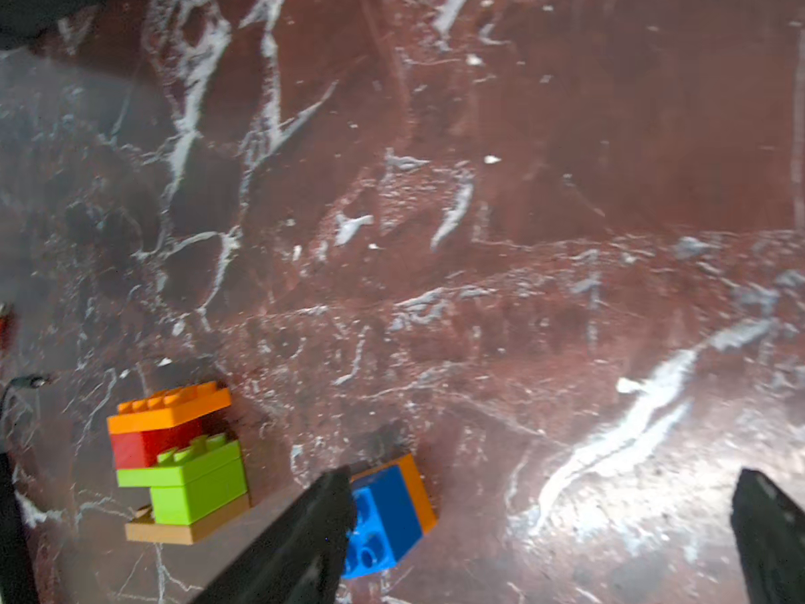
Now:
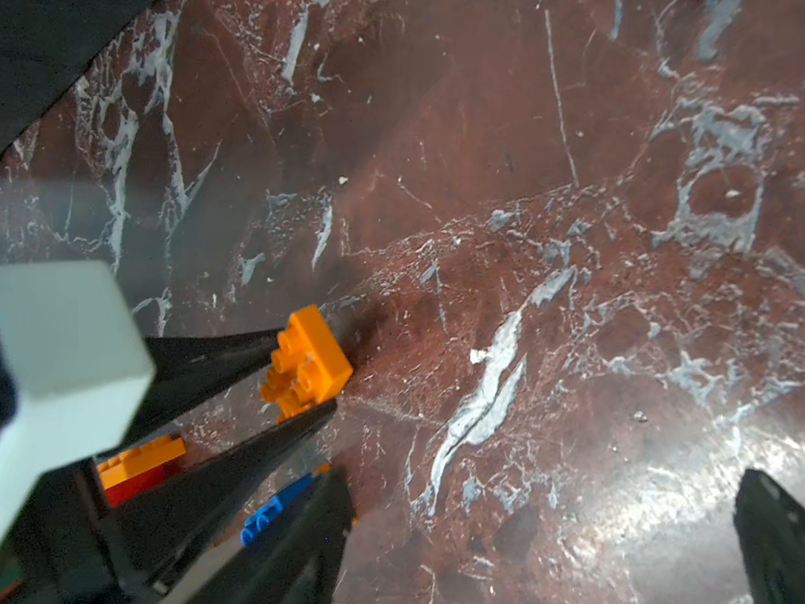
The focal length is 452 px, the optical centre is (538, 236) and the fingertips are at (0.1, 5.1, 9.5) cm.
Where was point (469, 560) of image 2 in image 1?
[570, 590]
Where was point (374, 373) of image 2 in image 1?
[489, 375]
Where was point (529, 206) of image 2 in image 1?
[732, 242]
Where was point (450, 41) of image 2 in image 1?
[669, 37]
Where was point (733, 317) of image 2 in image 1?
out of view
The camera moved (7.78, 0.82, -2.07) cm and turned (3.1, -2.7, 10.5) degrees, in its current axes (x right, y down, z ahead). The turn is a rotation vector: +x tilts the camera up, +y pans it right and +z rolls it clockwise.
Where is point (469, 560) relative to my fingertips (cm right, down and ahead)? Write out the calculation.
Match in image 1: (570, 590)
Lens distortion: small
With the camera's turn undone = (570, 590) rotated by (-3.1, 2.7, -10.5) degrees = (663, 620)
Shift in x = 663 - 469 = 194 px
Pixels from centre = 663 - 538 = 125 px
Depth = (focal length · move right - pixels from centre · move ahead) / shift = (452 · 7.78 - 125 · (-2.07)) / 194 = (3516.56 - (-258.75)) / 194 = 3775.31 / 194 = 19.5 cm
Right of the camera ≈ -3.0 cm
Down from the camera ≈ 13.1 cm
From the fingertips = (right, down, depth) - fingertips = (-3.0, 13.1, 19.5) - (0.1, 5.1, 9.5) = (-3.1, 8.0, 10.0) cm
Would closing now pinch that exact spot? no
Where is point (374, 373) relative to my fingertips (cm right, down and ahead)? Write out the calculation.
Match in image 1: (489, 375)
Lens distortion: small
With the camera's turn undone = (489, 375) rotated by (-3.1, 2.7, -10.5) degrees = (538, 407)
Shift in x = 538 - 374 = 164 px
Pixels from centre = 538 - 538 = 0 px
Depth = (focal length · move right - pixels from centre · move ahead) / shift = (452 · 7.78 - 0 · (-2.07)) / 164 = (3516.56 - 0) / 164 = 3516.56 / 164 = 21.4 cm
Right of the camera ≈ -7.8 cm
Down from the camera ≈ 6.1 cm
From the fingertips = (right, down, depth) - fingertips = (-7.8, 6.1, 21.4) - (0.1, 5.1, 9.5) = (-7.9, 1.0, 11.9) cm
Would closing now pinch that exact spot? no
